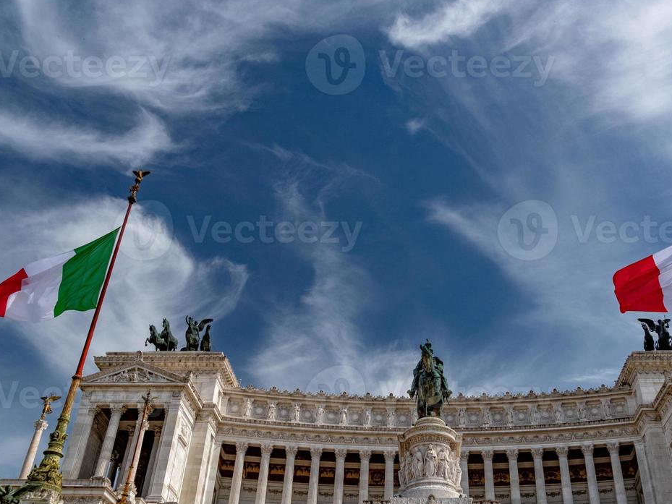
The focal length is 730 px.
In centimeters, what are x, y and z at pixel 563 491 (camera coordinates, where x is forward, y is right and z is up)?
(6511, 2083, -2192)

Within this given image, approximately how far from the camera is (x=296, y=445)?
69125mm

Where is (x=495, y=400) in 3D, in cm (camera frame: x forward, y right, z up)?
(7160, 1598, -1492)

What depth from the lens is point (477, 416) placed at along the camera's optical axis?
7148 centimetres

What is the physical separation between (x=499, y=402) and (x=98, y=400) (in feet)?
123

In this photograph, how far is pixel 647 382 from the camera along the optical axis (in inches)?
2548

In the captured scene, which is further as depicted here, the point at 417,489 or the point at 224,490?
the point at 224,490

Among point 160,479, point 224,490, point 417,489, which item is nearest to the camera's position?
point 417,489

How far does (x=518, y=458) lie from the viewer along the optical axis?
69282 mm

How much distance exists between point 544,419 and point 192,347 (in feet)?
116

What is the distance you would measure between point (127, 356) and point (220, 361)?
28.1ft

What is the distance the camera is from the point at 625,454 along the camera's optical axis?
66.9 m

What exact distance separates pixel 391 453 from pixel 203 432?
17.6 m

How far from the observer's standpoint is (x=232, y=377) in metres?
72.3

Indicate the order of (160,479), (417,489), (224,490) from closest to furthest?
1. (417,489)
2. (160,479)
3. (224,490)

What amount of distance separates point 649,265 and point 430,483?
15.5 m

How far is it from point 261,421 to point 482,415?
71.1ft

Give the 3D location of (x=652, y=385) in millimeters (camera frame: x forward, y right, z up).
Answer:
(64451, 28885, -12244)

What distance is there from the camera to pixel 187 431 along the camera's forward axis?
6520cm

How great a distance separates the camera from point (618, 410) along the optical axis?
221ft

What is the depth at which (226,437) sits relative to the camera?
68.7 meters

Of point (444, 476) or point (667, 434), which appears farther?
point (667, 434)

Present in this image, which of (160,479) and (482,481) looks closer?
(160,479)
